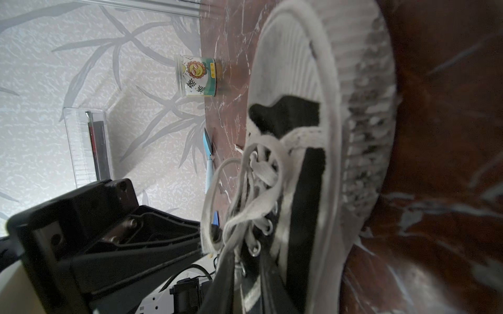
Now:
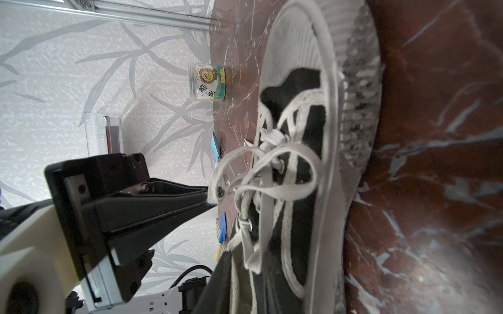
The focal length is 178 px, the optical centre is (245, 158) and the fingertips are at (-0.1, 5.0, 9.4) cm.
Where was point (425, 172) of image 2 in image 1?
[447, 239]
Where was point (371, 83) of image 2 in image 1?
[384, 120]
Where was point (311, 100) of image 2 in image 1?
[308, 141]
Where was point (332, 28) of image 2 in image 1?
[337, 50]
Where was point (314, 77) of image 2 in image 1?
[312, 111]
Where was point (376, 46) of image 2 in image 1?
[392, 72]
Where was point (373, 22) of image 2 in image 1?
[389, 41]
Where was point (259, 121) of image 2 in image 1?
[248, 141]
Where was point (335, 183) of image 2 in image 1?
[335, 237]
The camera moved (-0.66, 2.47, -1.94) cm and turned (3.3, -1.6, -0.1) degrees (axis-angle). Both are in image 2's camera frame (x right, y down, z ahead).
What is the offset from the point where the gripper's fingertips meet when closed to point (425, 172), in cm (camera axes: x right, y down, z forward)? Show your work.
Same point in image 1: (447, 239)
Lens distortion: small
Without the rotation = (447, 239) rotated by (-3.3, 1.6, 0.1) degrees = (465, 255)
Shift in y = 255 − 172 = 83 px
Pixels from centre = 255 − 158 = 97 px
Depth = (focal length × move down − pixels from centre × move ahead) / shift = (178 × 2.47 − 97 × (-1.94)) / 83 = (439.66 − (-188.18)) / 83 = 627.84 / 83 = 7.6 cm
Right of the camera = (x − centre x) × depth / focal length = (425 − 245) × 7.6 / 178 = 7.7 cm
Down from the camera = (y − centre y) × depth / focal length = (172 − 158) × 7.6 / 178 = 0.6 cm
Offset = (right, down, depth) − fingertips = (7.7, 0.6, 7.6) − (-0.1, 5.0, 9.4) = (7.8, -4.4, -1.8) cm
Between the fingers? no
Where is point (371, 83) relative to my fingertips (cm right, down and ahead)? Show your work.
Same point in image 1: (384, 120)
Lens distortion: small
Without the rotation = (384, 120) rotated by (-3.3, 1.6, 0.1) degrees = (391, 130)
Shift in y = 130 − 83 = 47 px
Pixels from centre = 130 − 158 = -28 px
Depth = (focal length × move down − pixels from centre × move ahead) / shift = (178 × 2.47 − (-28) × (-1.94)) / 47 = (439.66 − 54.32) / 47 = 385.34 / 47 = 8.2 cm
Right of the camera ≈ 5.9 cm
Down from the camera ≈ -3.3 cm
Offset = (right, down, depth) − fingertips = (5.9, -3.3, 8.2) − (-0.1, 5.0, 9.4) = (6.0, -8.3, -1.2) cm
Between the fingers? no
